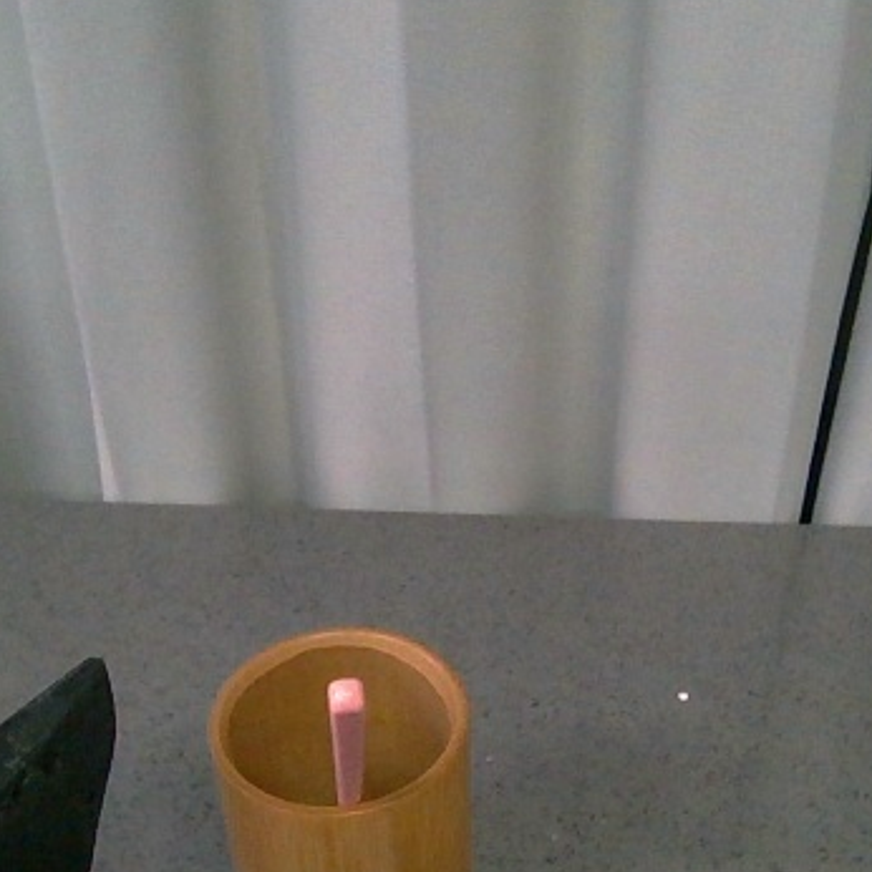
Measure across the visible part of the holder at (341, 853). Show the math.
Actual size: about 7.2 cm
Opposite edges: (229, 843), (468, 840)
Size in pixels = sqrt((468 - 229)^2 + (843 - 840)^2) = 239 px
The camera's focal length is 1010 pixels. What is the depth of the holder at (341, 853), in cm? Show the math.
Distance from the camera = focal length * actual size / size in pixels = 1010 * 7.2 / 239 = 30.4 cm
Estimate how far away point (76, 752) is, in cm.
9.0
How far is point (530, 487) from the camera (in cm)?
65.6
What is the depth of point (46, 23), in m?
0.498
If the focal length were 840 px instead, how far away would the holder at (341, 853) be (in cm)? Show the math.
Distance from the camera = focal length * actual size / size in pixels = 840 * 7.2 / 239 = 25.3 cm
